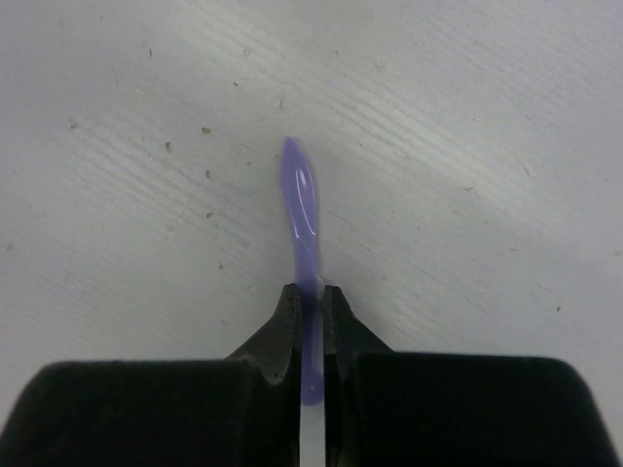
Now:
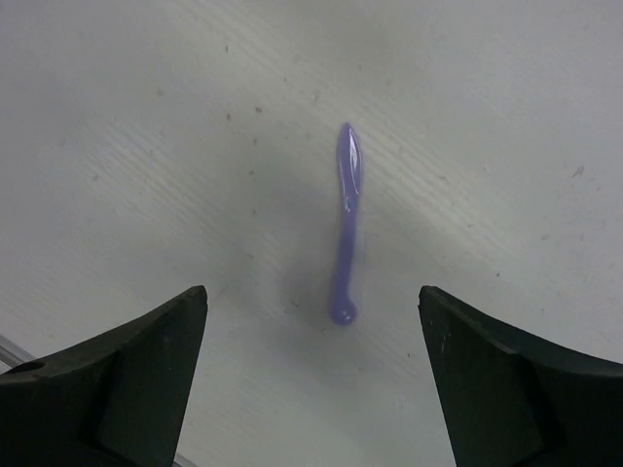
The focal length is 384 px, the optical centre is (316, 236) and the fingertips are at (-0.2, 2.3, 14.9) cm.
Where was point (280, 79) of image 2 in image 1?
[231, 85]
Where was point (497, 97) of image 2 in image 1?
[536, 66]
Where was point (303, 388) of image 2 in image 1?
out of view
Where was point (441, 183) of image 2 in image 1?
[467, 196]
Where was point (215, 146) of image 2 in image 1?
[154, 187]
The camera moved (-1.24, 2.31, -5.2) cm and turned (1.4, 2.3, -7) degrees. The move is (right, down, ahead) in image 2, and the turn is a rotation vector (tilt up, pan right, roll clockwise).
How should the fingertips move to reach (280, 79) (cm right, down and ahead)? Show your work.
Match in image 1: (231, 85)
Lens distortion: small
Corrected for the turn = (231, 85) rotated by (-1.4, -2.3, 7) degrees = (234, 84)
Shift in x = 234 − 280 = -46 px
Pixels from centre = 234 − 316 = -82 px
Depth = (focal length × move right − pixels from centre × move ahead) / shift = (384 × (-1.24) − (-82) × (-5.2)) / (-46) = (-476.16 − 426.4) / (-46) = -902.56 / (-46) = 19.6 cm
Right of the camera = (x − centre x) × depth / focal length = (280 − 316) × 19.6 / 384 = -1.8 cm
Down from the camera = (y − centre y) × depth / focal length = (79 − 236) × 19.6 / 384 = -8.0 cm
Offset = (right, down, depth) − fingertips = (-1.8, -8.0, 19.6) − (-0.2, 2.3, 14.9) = (-1.6, -10.3, 4.7) cm
Between the fingers? no
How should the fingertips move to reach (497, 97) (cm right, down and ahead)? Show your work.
Match in image 1: (536, 66)
Lens distortion: small
Corrected for the turn = (536, 66) rotated by (-1.4, -2.3, 7) degrees = (532, 107)
Shift in x = 532 − 497 = 35 px
Pixels from centre = 532 − 316 = 216 px
Depth = (focal length × move right − pixels from centre × move ahead) / shift = (384 × (-1.24) − 216 × (-5.2)) / 35 = (-476.16 − (-1123.2)) / 35 = 647.04 / 35 = 18.5 cm
Right of the camera = (x − centre x) × depth / focal length = (497 − 316) × 18.5 / 384 = 8.7 cm
Down from the camera = (y − centre y) × depth / focal length = (97 − 236) × 18.5 / 384 = -6.7 cm
Offset = (right, down, depth) − fingertips = (8.7, -6.7, 18.5) − (-0.2, 2.3, 14.9) = (8.9, -9.0, 3.6) cm
Between the fingers? no
